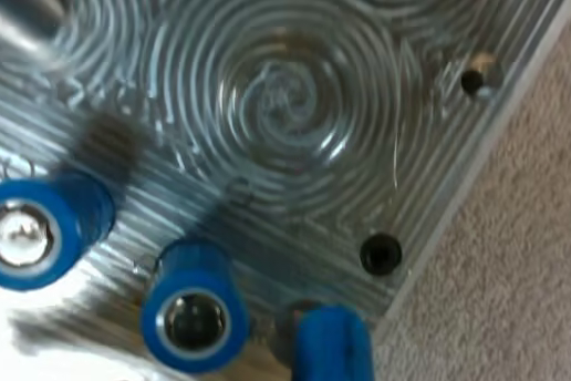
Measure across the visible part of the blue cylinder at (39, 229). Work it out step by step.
Actual size ≈ 1.7 cm
Opposite edges: (30, 180), (49, 283)
Size in pixels = √((49 - 30)² + (283 - 180)²) = 105 px
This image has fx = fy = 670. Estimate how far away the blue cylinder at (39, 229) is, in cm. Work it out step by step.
Depth = focal length · actual size / size in pixels = 670 · 1.7 / 105 = 10.8 cm
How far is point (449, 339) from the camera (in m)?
0.23
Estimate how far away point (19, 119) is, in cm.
14.5
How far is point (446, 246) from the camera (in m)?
0.23
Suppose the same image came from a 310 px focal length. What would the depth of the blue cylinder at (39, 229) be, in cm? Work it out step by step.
Depth = focal length · actual size / size in pixels = 310 · 1.7 / 105 = 5.0 cm
